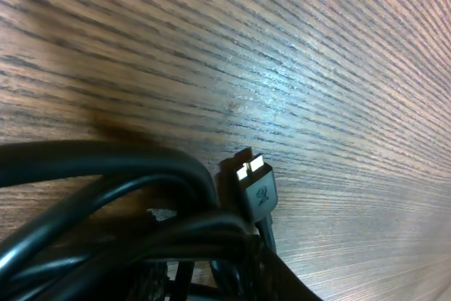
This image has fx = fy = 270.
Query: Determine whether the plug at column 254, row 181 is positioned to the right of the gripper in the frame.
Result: Yes.
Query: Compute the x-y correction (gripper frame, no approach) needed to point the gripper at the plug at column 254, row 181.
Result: Right 1.7 cm, then up 2.1 cm.
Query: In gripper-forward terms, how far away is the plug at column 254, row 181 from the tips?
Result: 1.0 cm.
